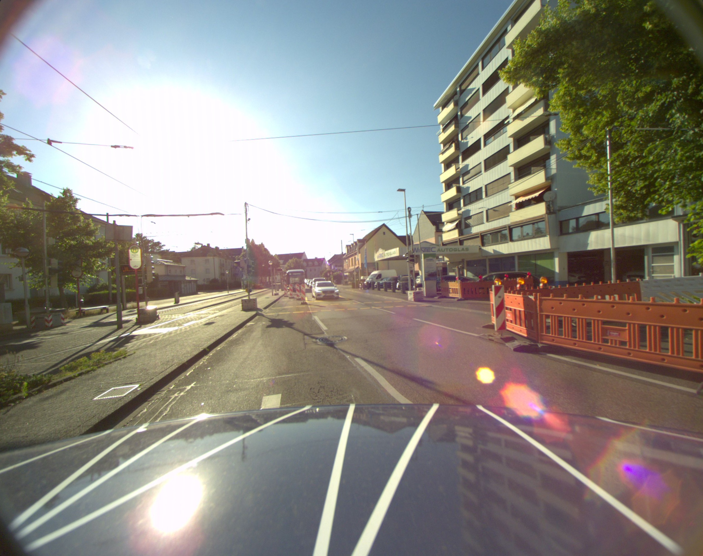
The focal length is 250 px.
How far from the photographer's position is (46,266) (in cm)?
1327

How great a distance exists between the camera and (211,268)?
247 feet

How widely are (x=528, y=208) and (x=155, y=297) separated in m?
46.9

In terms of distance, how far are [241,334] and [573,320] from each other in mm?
8624

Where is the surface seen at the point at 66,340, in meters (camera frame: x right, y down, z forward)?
(-10.53, 2.20, 9.06)

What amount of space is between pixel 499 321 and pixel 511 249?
68.4 ft

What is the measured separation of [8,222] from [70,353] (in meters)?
12.6

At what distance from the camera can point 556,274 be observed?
64.0 feet

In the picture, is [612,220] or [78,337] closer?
[612,220]

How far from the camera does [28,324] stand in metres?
11.1

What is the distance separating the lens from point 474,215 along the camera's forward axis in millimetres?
28169

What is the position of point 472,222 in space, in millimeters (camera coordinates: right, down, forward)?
(13837, -6699, 28444)

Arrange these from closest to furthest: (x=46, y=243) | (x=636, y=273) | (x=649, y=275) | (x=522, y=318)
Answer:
1. (x=522, y=318)
2. (x=46, y=243)
3. (x=649, y=275)
4. (x=636, y=273)

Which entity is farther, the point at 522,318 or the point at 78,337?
the point at 78,337

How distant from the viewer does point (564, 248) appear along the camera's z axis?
18.8 metres

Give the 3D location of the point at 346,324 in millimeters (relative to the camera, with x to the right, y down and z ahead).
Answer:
(-240, 1575, 8825)

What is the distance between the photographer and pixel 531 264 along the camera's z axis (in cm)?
2169

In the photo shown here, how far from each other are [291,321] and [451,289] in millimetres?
10168

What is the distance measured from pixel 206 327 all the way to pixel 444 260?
30.4 meters

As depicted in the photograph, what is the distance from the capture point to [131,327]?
11.4 meters

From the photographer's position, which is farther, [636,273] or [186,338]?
[636,273]

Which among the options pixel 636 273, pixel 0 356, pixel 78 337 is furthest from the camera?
pixel 636 273

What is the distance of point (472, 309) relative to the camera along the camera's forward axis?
11559 mm
